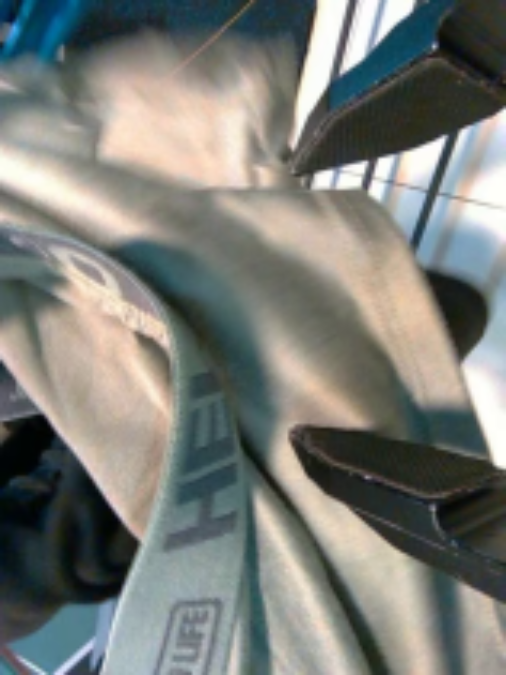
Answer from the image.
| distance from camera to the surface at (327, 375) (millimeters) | 111 |
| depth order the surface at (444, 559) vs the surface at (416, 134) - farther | surface at (416, 134) |
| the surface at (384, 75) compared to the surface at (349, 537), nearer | surface at (384, 75) |
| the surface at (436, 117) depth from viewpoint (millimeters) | 83 |
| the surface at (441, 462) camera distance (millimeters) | 83 |
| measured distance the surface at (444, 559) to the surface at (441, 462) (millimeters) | 20 |
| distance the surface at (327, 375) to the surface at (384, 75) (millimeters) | 67 |
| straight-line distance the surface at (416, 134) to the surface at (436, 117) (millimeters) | 8 |
